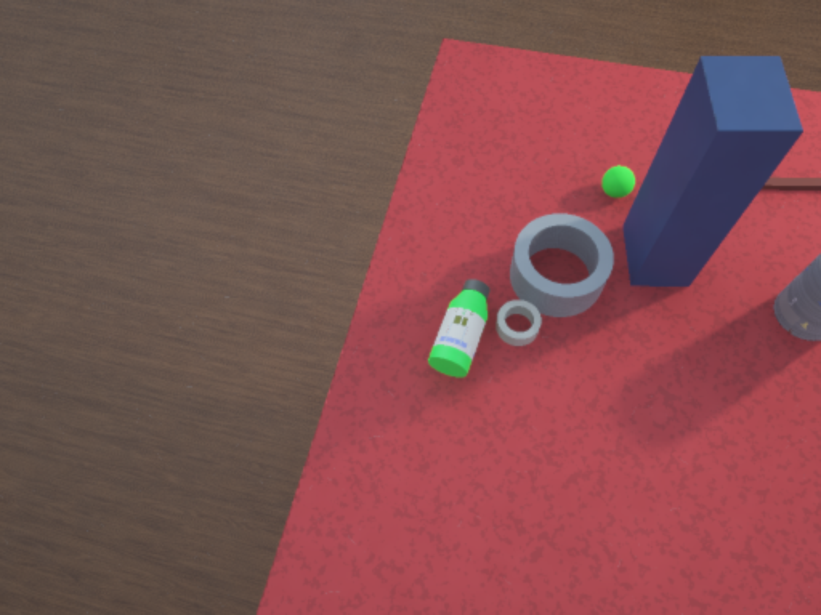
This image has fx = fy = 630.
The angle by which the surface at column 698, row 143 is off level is 90 deg.
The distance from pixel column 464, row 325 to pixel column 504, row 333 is 0.052 m.
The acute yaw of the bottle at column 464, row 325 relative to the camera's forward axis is 25 deg.
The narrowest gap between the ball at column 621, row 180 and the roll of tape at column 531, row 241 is 0.073 m.
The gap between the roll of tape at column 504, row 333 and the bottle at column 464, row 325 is 0.011 m.
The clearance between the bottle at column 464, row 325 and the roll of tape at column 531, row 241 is 0.031 m.
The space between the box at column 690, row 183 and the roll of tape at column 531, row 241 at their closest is 0.030 m.
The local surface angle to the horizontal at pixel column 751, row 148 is 90 deg.
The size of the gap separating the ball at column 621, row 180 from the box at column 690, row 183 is 0.032 m.
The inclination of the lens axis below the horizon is 63 deg.
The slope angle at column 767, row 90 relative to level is 0 deg.
